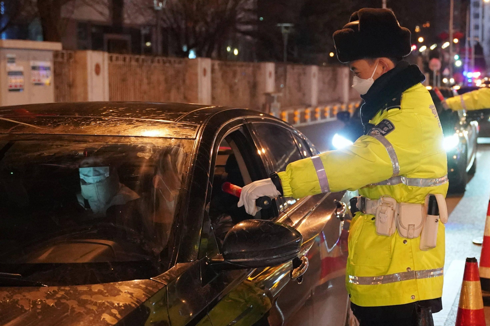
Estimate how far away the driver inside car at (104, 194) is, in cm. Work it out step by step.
Opposite edges: (76, 196), (139, 196)
Actual size ≈ 25.5 cm
Size in the image = 139 - 76 = 63 px
Focal length ≈ 740 px
Depth = focal length × actual size / size in the image = 740 × 25.5 / 63 = 299.5 cm
